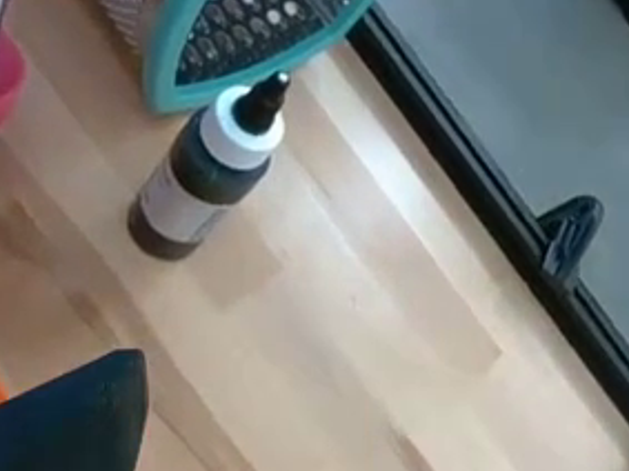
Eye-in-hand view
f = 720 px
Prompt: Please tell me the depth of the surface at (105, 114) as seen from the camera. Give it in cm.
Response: 34.5 cm from the camera.

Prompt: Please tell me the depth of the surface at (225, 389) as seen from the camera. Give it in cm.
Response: 31.7 cm from the camera.

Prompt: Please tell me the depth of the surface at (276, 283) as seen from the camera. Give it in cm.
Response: 35.3 cm from the camera.

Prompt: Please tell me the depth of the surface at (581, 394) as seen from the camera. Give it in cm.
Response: 42.2 cm from the camera.

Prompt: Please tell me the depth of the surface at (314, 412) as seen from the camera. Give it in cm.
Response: 33.3 cm from the camera.

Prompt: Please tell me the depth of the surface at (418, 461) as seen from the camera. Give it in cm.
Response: 34.9 cm from the camera.

